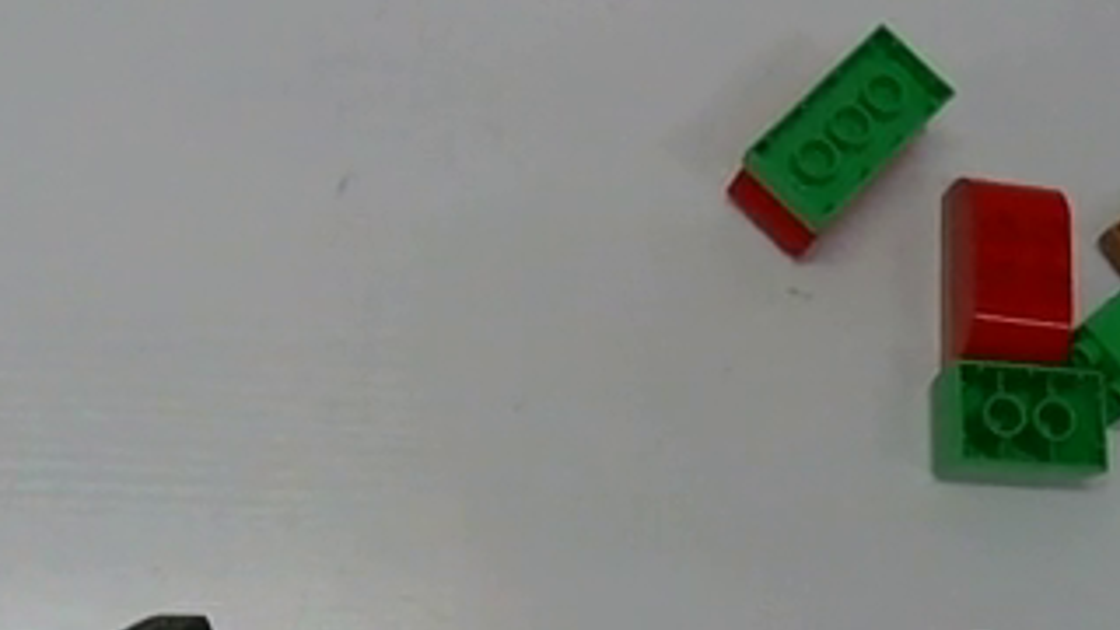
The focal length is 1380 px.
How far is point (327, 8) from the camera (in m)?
0.424
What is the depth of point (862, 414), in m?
0.423
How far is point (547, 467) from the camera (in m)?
0.403
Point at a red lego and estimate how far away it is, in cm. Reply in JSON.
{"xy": [1009, 281], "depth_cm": 41.1}
